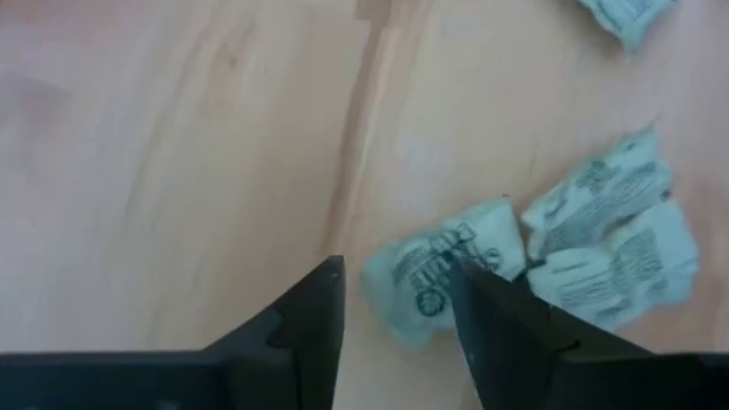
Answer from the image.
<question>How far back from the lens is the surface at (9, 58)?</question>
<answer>0.107 m or so.</answer>
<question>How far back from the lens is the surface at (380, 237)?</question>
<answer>0.118 m or so.</answer>
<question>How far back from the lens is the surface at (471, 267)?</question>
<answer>0.097 m or so.</answer>
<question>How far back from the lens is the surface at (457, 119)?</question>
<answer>0.121 m or so.</answer>
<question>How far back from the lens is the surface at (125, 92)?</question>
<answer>0.111 m or so.</answer>
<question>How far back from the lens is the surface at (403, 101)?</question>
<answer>0.119 m or so.</answer>
